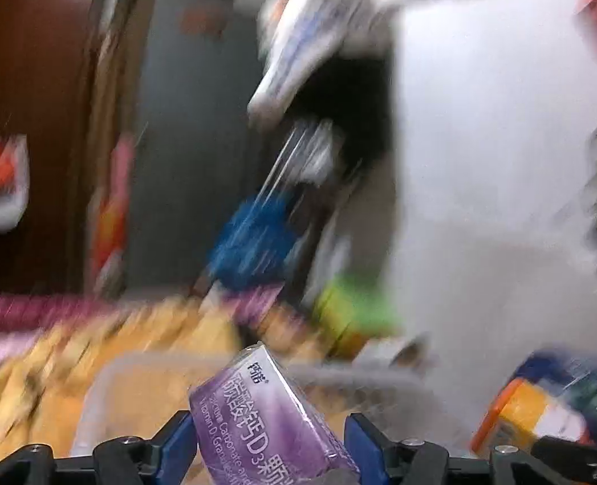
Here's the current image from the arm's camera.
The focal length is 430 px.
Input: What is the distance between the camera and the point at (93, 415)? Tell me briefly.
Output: 0.217 m.
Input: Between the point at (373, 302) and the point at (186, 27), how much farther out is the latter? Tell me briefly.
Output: Close to 1.001 m.
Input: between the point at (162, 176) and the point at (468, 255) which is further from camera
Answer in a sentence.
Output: The farther one is the point at (162, 176).
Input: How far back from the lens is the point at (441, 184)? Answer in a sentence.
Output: It's about 1.136 m away.
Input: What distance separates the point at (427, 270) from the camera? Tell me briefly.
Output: 1.161 m.
